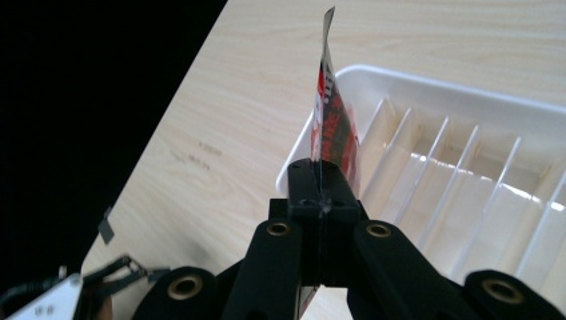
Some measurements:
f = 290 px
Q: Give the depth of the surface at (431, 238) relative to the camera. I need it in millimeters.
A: 253
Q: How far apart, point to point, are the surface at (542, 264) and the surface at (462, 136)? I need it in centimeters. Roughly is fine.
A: 11
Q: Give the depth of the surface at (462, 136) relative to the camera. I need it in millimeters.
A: 238
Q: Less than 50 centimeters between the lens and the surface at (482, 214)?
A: yes
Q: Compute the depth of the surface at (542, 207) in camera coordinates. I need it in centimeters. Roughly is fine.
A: 22
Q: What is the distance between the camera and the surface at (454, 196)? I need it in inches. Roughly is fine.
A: 10
